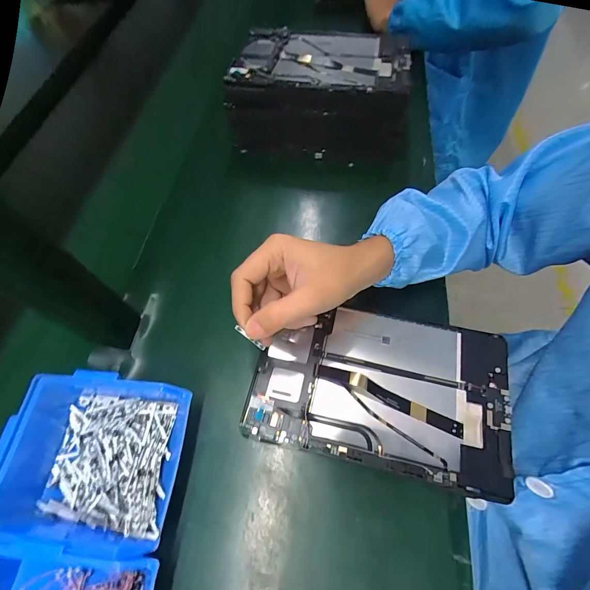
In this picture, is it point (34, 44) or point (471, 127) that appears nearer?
point (471, 127)

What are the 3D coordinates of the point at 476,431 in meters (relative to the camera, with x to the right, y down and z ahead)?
(0.165, 0.124, 0.292)

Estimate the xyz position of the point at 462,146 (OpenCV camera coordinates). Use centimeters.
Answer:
(41.9, -37.3, 80.7)

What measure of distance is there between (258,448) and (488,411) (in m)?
0.22

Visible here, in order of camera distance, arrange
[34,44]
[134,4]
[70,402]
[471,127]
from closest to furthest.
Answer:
[70,402] → [471,127] → [134,4] → [34,44]

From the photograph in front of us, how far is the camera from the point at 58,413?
1.047 feet

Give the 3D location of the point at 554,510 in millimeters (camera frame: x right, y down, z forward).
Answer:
(221, 183, 274)

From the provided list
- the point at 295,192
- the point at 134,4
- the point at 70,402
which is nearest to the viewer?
the point at 70,402

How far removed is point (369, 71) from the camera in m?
0.42

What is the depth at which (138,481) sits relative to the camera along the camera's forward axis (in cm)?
28.4

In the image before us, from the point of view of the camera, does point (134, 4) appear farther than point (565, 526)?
Yes

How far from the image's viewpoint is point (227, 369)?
369 millimetres

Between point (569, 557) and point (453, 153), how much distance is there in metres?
0.81

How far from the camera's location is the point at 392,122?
0.44 m

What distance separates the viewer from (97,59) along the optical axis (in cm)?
69.4

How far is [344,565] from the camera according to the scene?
0.27m

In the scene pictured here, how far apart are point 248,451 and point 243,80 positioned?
0.45 metres

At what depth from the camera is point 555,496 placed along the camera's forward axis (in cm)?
26.7

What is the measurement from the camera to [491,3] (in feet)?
1.23

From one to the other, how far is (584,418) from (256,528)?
0.933 ft

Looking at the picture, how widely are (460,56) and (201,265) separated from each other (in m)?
0.56

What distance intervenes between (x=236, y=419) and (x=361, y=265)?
0.668 ft

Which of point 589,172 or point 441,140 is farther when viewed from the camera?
point 441,140
